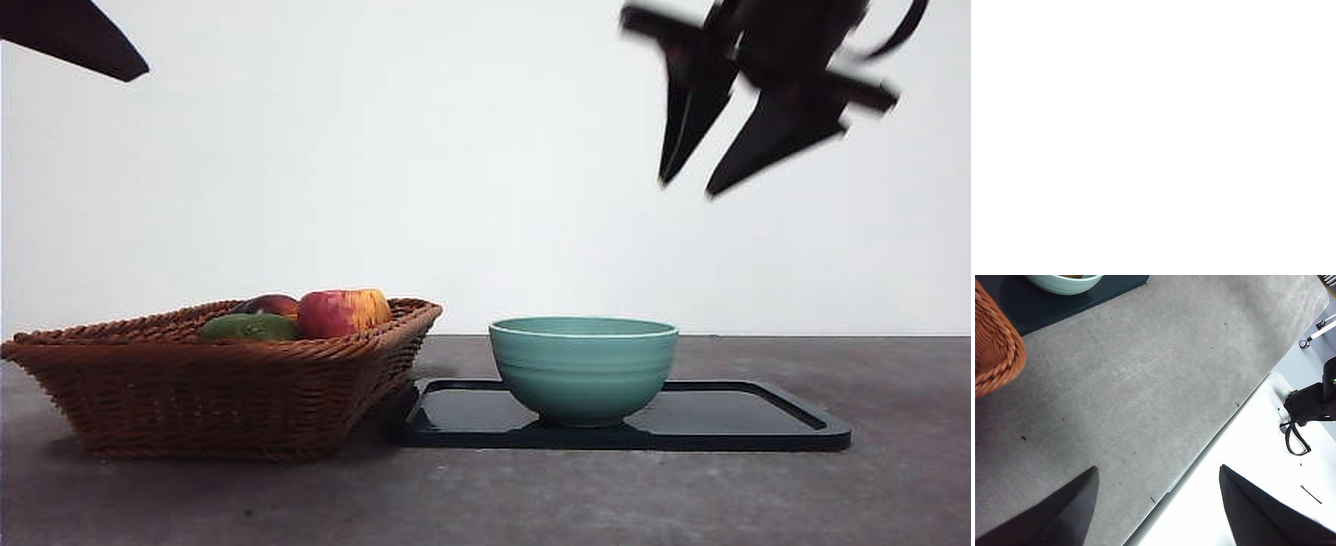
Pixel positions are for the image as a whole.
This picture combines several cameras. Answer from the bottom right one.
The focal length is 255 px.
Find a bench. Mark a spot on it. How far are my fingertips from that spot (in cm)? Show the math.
Where the fingertips would meet: pixel (1161, 472), depth: about 12.3 cm
Bench: pixel (1144, 399), depth: about 34.5 cm
Forward = object depth - fingertip depth = 34.5 - 12.3 = 22.2 cm
Right of the fingertips: about -2.2 cm
Down from the fingertips: about -4.5 cm
Distance = sqrt(forward^2 + right^2 + down^2) = sqrt(22.2^2 + (-2.2)^2 + (-4.5)^2) = 22.8 cm
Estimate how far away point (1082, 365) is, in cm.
31.7
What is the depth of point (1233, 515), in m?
0.103
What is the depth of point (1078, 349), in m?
0.321
